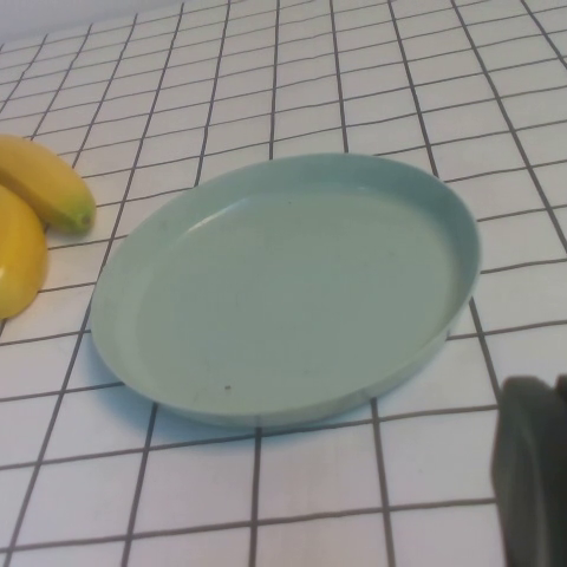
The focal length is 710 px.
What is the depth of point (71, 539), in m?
0.265
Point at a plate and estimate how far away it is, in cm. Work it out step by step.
Location: (295, 284)
Opposite edges: (95, 340), (479, 244)
Apparent size = √((479 - 95)² + (340 - 244)²) = 396 px
Physical size ≈ 17.9 cm
Depth = focal length × physical size / apparent size = 710 × 17.9 / 396 = 32.1 cm
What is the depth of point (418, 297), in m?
0.318
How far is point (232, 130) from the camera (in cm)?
48.3
